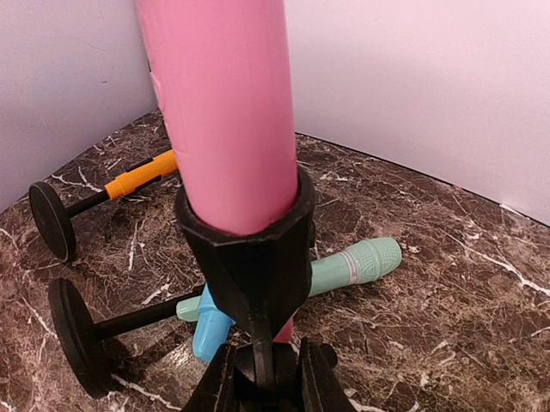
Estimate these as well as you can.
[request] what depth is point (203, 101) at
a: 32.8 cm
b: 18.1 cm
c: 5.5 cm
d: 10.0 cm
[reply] c: 5.5 cm
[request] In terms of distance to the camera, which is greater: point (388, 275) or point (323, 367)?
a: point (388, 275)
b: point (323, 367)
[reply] a: point (388, 275)
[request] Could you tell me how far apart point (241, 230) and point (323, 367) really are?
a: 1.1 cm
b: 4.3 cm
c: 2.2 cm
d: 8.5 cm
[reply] b: 4.3 cm
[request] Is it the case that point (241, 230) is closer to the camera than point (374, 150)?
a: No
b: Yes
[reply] b: Yes
